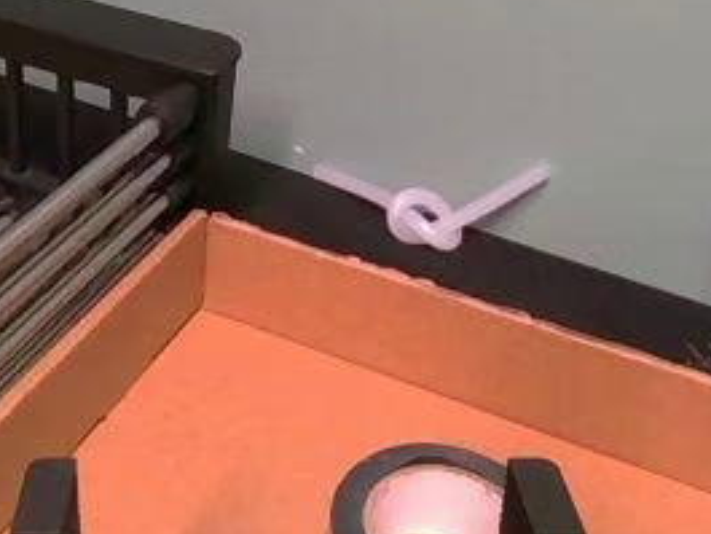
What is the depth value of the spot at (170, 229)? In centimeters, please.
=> about 37.2 cm
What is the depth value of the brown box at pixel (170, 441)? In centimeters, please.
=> about 33.0 cm
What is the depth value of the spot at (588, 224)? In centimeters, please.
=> about 43.0 cm
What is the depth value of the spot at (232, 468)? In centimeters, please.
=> about 32.4 cm
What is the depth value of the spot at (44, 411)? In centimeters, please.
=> about 29.5 cm
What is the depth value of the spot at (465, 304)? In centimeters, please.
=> about 34.6 cm
